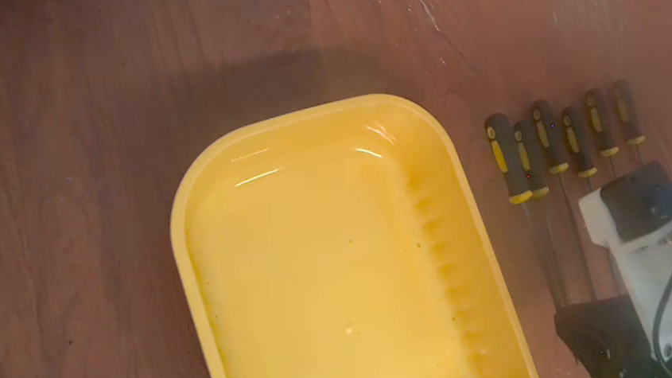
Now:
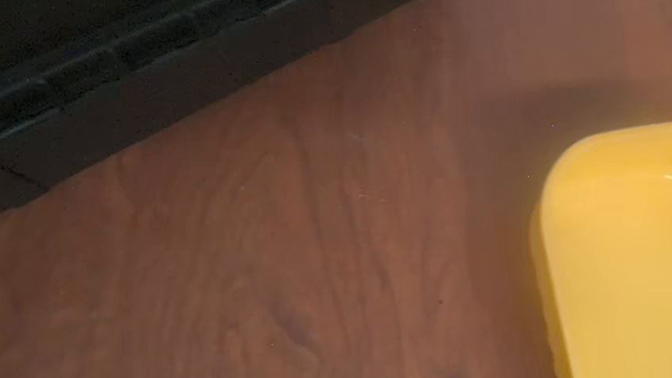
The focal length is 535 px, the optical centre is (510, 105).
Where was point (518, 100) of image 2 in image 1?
[166, 87]
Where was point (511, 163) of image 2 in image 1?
[160, 162]
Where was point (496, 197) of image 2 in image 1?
[141, 205]
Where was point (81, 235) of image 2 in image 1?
out of view
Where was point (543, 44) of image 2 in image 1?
[198, 17]
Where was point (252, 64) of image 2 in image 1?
out of view
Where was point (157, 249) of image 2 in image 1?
out of view
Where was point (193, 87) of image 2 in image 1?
out of view
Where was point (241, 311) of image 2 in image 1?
out of view
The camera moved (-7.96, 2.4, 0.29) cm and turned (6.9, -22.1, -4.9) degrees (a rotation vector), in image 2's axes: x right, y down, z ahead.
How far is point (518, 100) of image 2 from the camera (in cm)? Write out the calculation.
Same point in image 1: (166, 87)
Lens distortion: small
Corrected for the turn = (166, 87) rotated by (-6.9, 22.1, 4.9) degrees = (409, 133)
Shift in x = 409 - 518 = -109 px
Pixels from centre = 409 - 510 = -101 px
Depth = (focal length × move right - pixels from centre × move ahead) / shift = (535 × (-7.96) - (-101) × 0.29) / (-109) = (-4258.6 - (-29.29)) / (-109) = -4229.31 / (-109) = 38.8 cm
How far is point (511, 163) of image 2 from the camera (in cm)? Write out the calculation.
Same point in image 1: (160, 162)
Lens distortion: small
Corrected for the turn = (160, 162) rotated by (-6.9, 22.1, 4.9) degrees = (397, 197)
Shift in x = 397 - 511 = -114 px
Pixels from centre = 397 - 510 = -113 px
Depth = (focal length × move right - pixels from centre × move ahead) / shift = (535 × (-7.96) - (-113) × 0.29) / (-114) = (-4258.6 - (-32.77)) / (-114) = -4225.83 / (-114) = 37.1 cm
